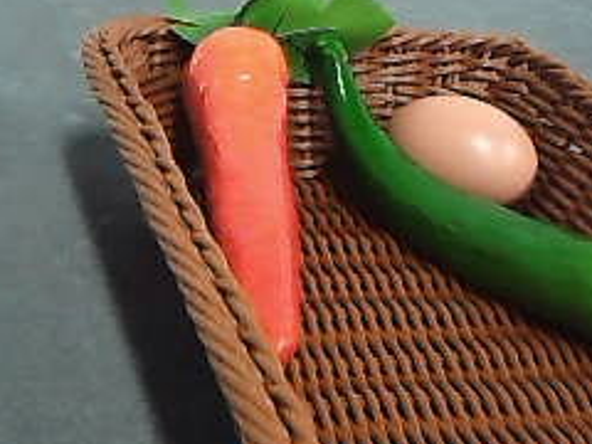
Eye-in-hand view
Prompt: camera to the carrot located at (238, 77) distance pls
1. 191 millimeters
2. 393 millimeters
3. 45 millimeters
4. 93 millimeters
Response: 2.

Prompt: How long is it, the egg located at (462, 139)?
1. 94 millimeters
2. 57 millimeters
Response: 2.

Prompt: distance camera the egg located at (462, 139)
1. 418 millimeters
2. 281 millimeters
Response: 1.

